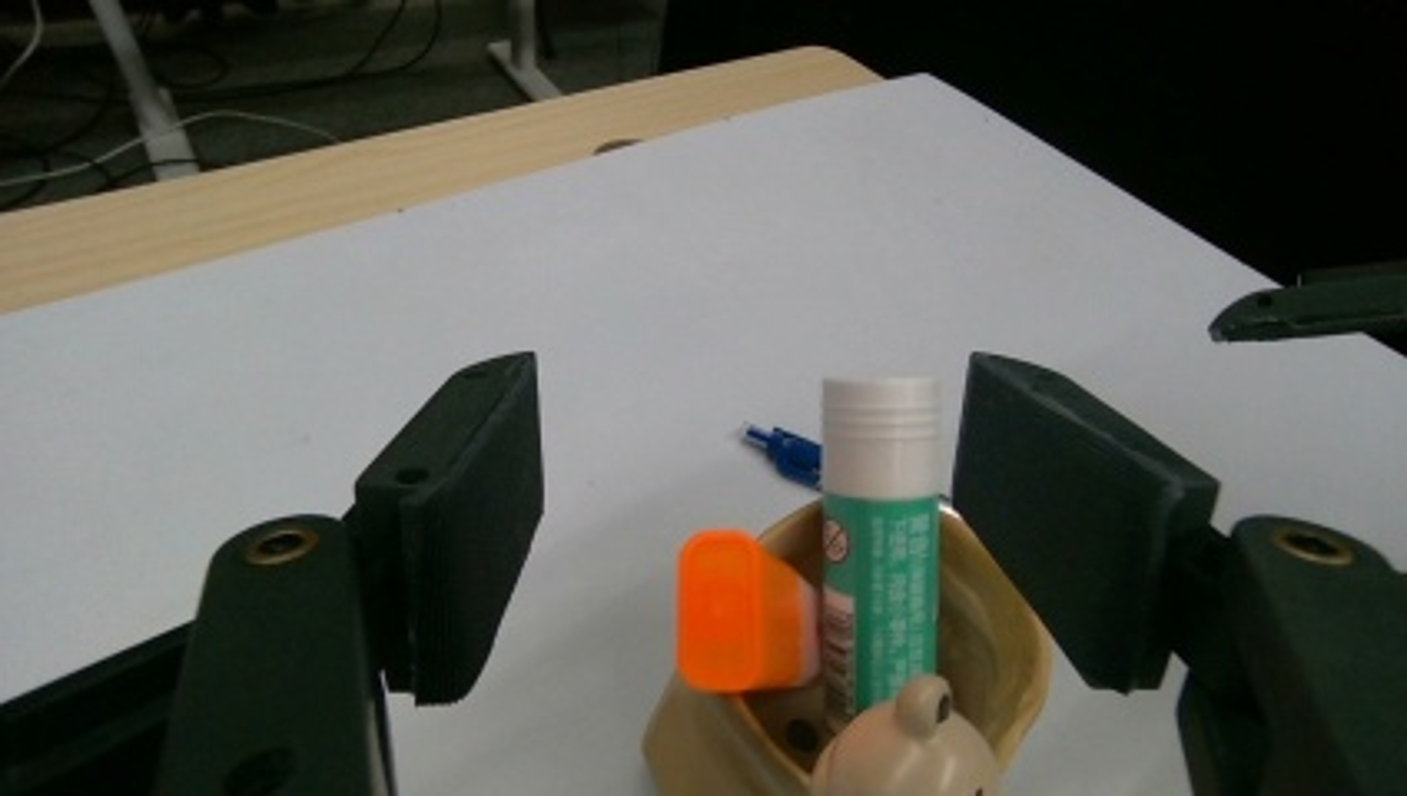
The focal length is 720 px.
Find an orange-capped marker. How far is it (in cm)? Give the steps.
Location: (741, 608)
Opposite edges: (746, 532), (746, 691)
Size in the image = 691 - 532 = 159 px
Real size ≈ 2.3 cm
Depth = focal length * real size / size in the image = 720 * 2.3 / 159 = 10.4 cm
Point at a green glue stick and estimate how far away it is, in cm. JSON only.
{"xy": [874, 548], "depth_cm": 15.0}
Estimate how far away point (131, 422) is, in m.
0.245
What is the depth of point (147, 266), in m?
0.318
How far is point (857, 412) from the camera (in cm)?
15.0
